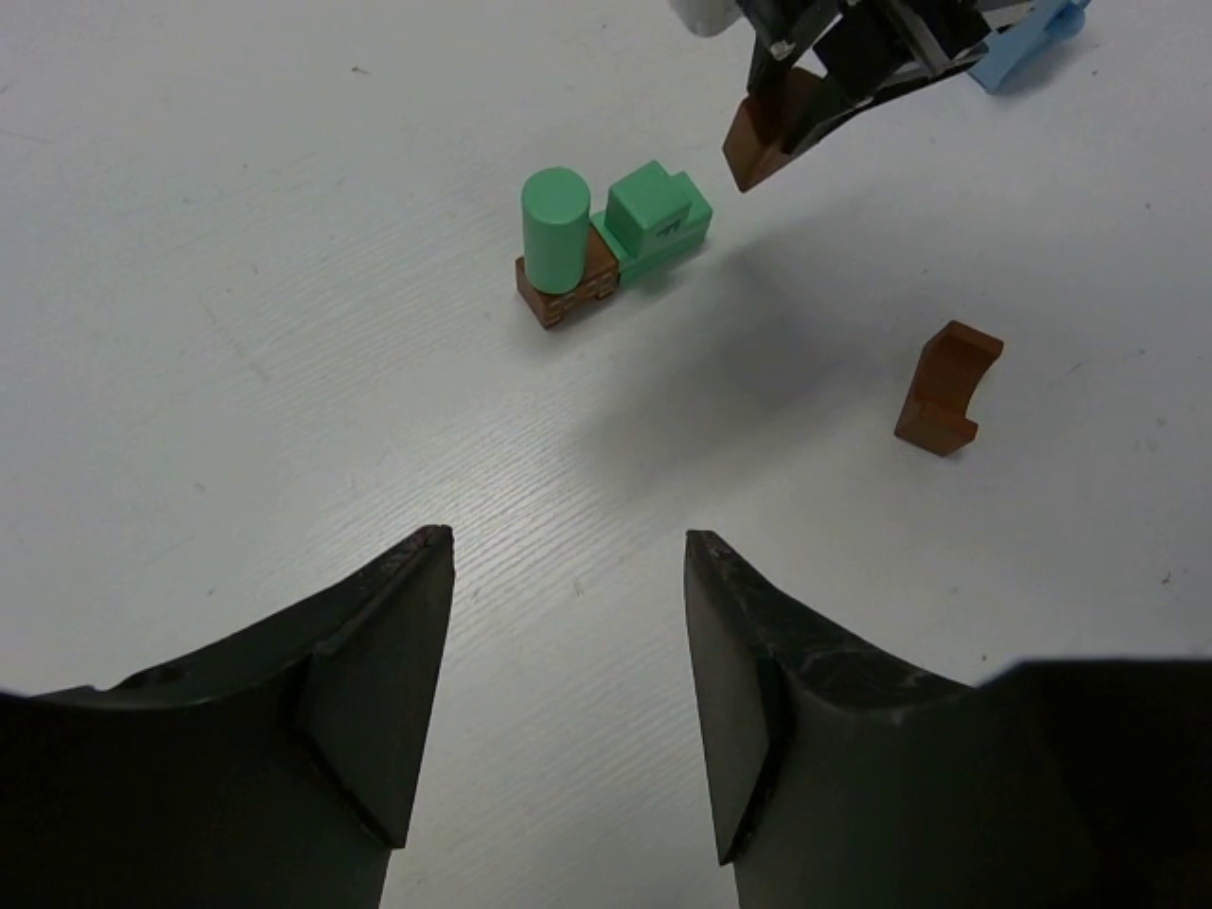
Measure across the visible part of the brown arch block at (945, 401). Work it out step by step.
Real span ~ 6.6 cm
Endpoints: (928, 452), (971, 328)
Apparent span = sqrt((971 - 928)**2 + (452 - 328)**2) = 131 px
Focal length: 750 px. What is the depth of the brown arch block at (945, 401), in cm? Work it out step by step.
Distance = focal length * real span / apparent span = 750 * 6.6 / 131 = 37.8 cm
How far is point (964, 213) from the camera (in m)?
0.432
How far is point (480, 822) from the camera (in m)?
0.325
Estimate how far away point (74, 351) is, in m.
0.375
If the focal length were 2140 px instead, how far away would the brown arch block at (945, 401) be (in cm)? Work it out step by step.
Distance = focal length * real span / apparent span = 2140 * 6.6 / 131 = 107.8 cm
